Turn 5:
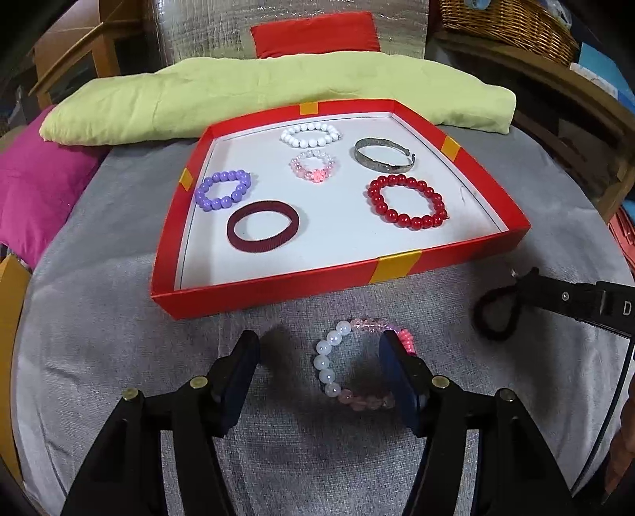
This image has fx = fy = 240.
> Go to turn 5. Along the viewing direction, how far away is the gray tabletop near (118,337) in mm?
126 millimetres
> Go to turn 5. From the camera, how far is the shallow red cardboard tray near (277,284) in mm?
122 millimetres
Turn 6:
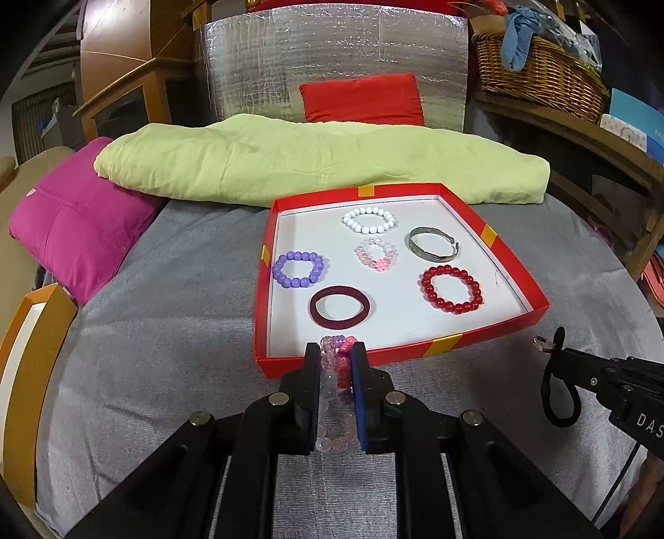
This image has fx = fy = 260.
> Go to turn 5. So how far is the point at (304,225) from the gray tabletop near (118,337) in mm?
161 millimetres
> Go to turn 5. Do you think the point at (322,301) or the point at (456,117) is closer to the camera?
the point at (322,301)
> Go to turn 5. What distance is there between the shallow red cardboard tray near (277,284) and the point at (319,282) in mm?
22 millimetres
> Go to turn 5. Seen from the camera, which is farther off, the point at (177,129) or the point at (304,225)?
the point at (177,129)
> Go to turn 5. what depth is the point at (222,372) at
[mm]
82 millimetres
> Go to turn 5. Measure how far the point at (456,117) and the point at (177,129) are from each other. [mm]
429 millimetres
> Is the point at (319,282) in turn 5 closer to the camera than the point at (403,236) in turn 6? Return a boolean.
true
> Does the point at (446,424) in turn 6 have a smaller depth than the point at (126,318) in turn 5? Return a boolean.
true
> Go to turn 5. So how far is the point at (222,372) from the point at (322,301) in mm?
72 millimetres
